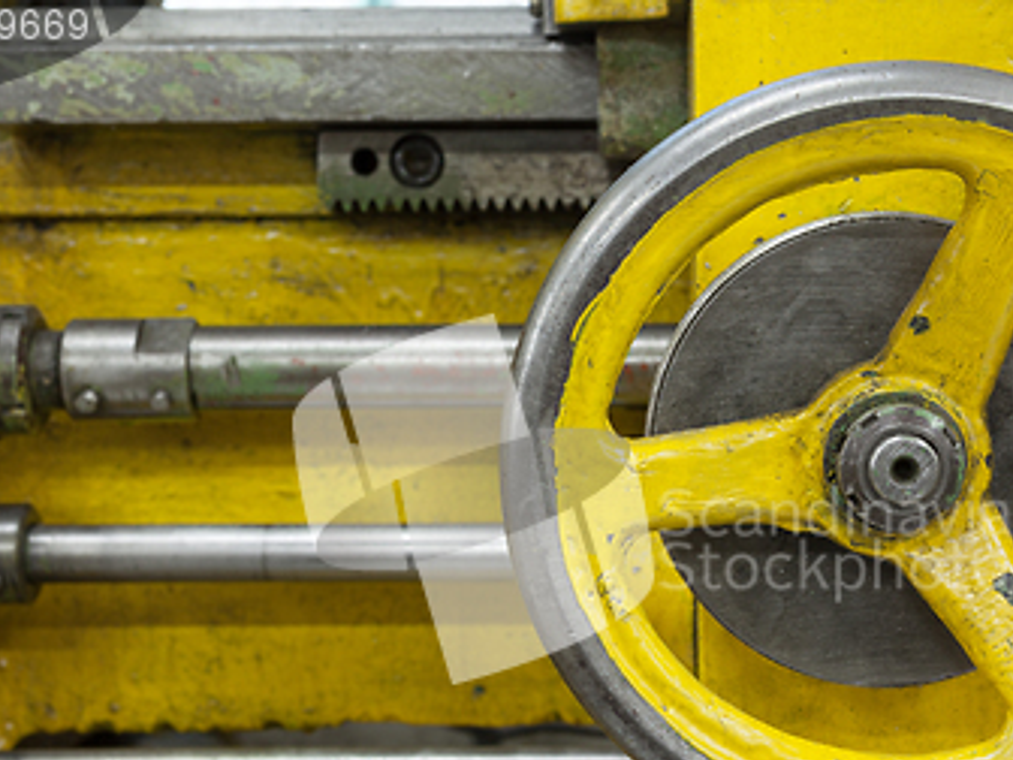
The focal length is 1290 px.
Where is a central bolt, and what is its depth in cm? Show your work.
Pixel: (896, 462)
Edges: (833, 496), (957, 429)
Apparent size = sqrt((957 - 833)^2 + (496 - 429)^2) = 141 px
Physical size ≈ 3.7 cm
Distance from the camera = focal length * physical size / apparent size = 1290 * 3.7 / 141 = 33.9 cm
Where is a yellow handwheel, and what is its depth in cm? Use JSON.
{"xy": [896, 450], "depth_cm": 33.5}
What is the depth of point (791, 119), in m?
0.324
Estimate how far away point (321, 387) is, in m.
0.494
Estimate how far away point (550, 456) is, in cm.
33.5
